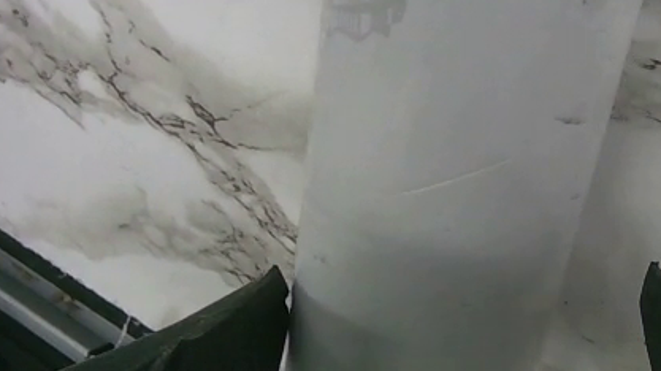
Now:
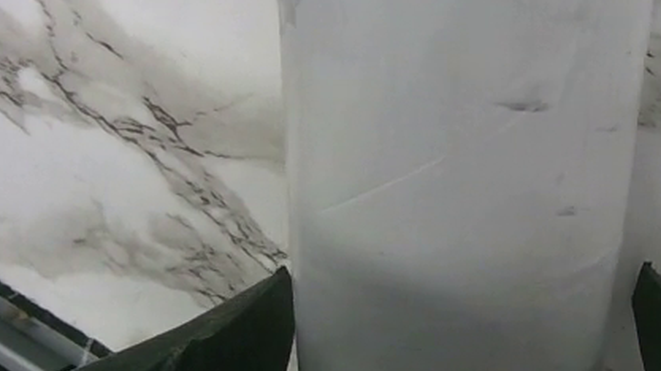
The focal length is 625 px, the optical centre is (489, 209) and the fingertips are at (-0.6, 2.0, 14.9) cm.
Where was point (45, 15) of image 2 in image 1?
[104, 24]
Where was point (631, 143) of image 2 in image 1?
[603, 132]
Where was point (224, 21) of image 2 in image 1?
[259, 29]
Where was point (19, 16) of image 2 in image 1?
[82, 25]
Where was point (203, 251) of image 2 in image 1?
[233, 234]
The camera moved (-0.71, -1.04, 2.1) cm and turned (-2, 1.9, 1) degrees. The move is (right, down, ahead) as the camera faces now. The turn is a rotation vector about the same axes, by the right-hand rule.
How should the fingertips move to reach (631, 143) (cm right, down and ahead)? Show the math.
Match in image 1: (603, 132)
Lens distortion: small
With the camera's turn undone = (603, 132) rotated by (2, -1.9, -1) degrees = (581, 108)
Parallax in x = 581 - 631 = -50 px
Pixels from centre = 581 - 489 = 92 px
Depth = (focal length * move right - pixels from centre * move ahead) / parallax = (625 * (-0.71) - 92 * 2.1) / (-50) = (-443.75 - 193.2) / (-50) = -636.95 / (-50) = 12.7 cm
Right of the camera = (x - centre x) * depth / focal length = (631 - 489) * 12.7 / 625 = 2.9 cm
Down from the camera = (y - centre y) * depth / focal length = (143 - 209) * 12.7 / 625 = -1.3 cm
Offset = (right, down, depth) - fingertips = (2.9, -1.3, 12.7) - (-0.6, 2.0, 14.9) = (3.5, -3.3, -2.2) cm
Would closing now pinch that exact spot? no
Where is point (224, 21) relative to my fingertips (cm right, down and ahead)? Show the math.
Match in image 1: (259, 29)
Lens distortion: small
With the camera's turn undone = (259, 29) rotated by (2, -1.9, -1) degrees = (229, 7)
Parallax in y = 7 - 21 = -14 px
Pixels from centre = 7 - 209 = -202 px
Depth = (focal length * move down - pixels from centre * move ahead) / parallax = (625 * (-1.04) - (-202) * 2.1) / (-14) = (-650 - (-424.2)) / (-14) = -225.8 / (-14) = 16.1 cm
Right of the camera = (x - centre x) * depth / focal length = (224 - 489) * 16.1 / 625 = -6.8 cm
Down from the camera = (y - centre y) * depth / focal length = (21 - 209) * 16.1 / 625 = -4.8 cm
Offset = (right, down, depth) - fingertips = (-6.8, -4.8, 16.1) - (-0.6, 2.0, 14.9) = (-6.2, -6.8, 1.2) cm
Would closing now pinch that exact spot? no
